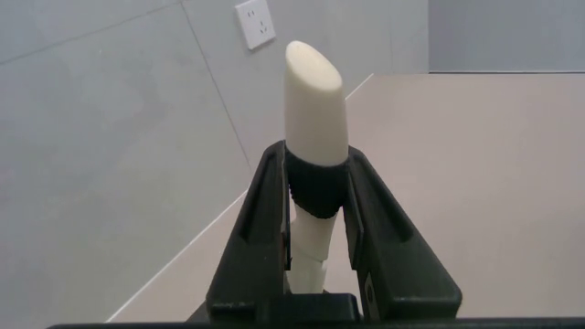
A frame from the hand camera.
Q: Along the viewing direction, how far away is the spot at pixel (30, 138)? Round it.
A: Close to 14 in.
Q: Which is nearer to the camera, would you say: the spot at pixel (515, 171) or the spot at pixel (460, 259)?
A: The spot at pixel (460, 259) is nearer the lens.
Q: Where along the depth axis is the spot at pixel (148, 35), counting from the camera? Round it.
A: It's 17 in away.
Q: If I'm looking through this camera, how far away is the spot at pixel (541, 248)? Round it.
A: It's about 16 in away.
Q: The spot at pixel (569, 221) to the spot at pixel (215, 129), how far? Round it.
A: 23 in
Q: how far away is the spot at pixel (569, 221) from the camera in this shot
Round it.
A: It's about 17 in away.
